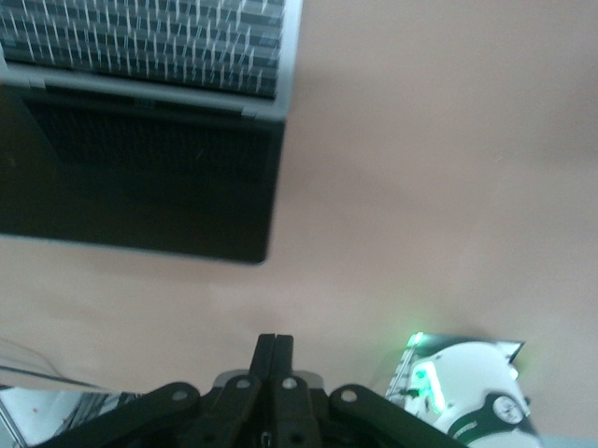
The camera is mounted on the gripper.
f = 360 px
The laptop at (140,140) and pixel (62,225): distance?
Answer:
Roughly 118mm.
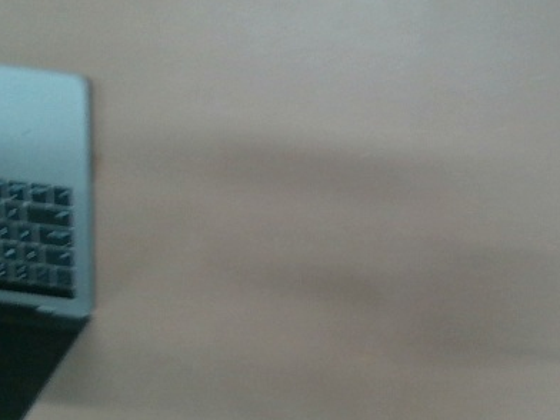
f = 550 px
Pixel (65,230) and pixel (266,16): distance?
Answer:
Roughly 246mm.
